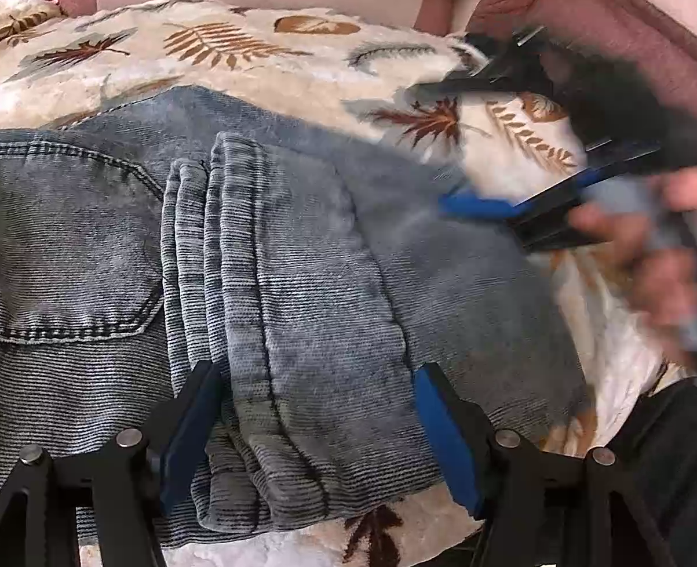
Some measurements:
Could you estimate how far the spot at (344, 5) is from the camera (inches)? 19.5 in
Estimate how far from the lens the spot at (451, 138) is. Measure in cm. 28.6 cm
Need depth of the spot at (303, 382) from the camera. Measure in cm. 11.3 cm
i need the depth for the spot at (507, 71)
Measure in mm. 134 mm
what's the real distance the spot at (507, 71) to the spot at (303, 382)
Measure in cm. 16.1 cm
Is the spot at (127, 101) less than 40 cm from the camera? yes
